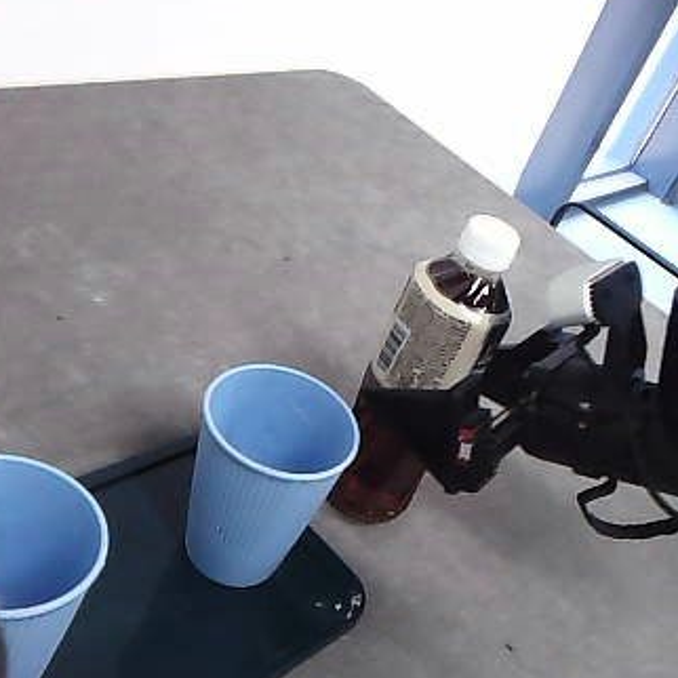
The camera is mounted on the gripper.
Given a maximum fingertip travel of 20 cm, is the bottle at x=453, y=312 out of reach of the gripper? Answer: yes
Judging by the photo, is the bottle at x=453, y=312 more to the left or more to the right than the tray at x=167, y=649? Answer: right
left or right: gripper position relative to the blue cup at x=3, y=533 in the image? Answer: right
With a forward move of 60 cm, do the fingertips end up short of where they'd be level with the tray at x=167, y=649? Answer: no
